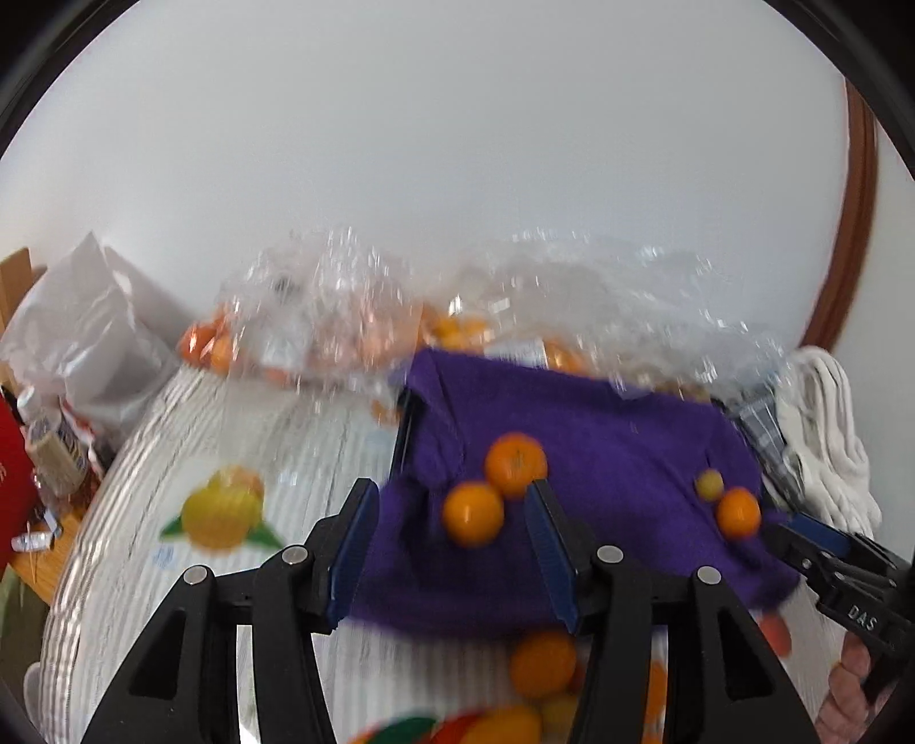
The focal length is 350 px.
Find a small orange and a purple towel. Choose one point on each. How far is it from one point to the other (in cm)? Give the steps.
Small orange: pixel (473, 514), depth ~ 17.8 cm
Purple towel: pixel (601, 475), depth ~ 24.8 cm
Gap in the image plane ~ 10.3 cm
Depth gap = 24.8 - 17.8 = 7.0 cm
Straight-line distance = sqrt(gap in the image plane**2 + depth gap**2) = sqrt(10.3**2 + 7.0**2) = 12.5 cm
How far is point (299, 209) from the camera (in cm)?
30.3
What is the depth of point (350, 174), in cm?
28.7
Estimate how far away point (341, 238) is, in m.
0.26
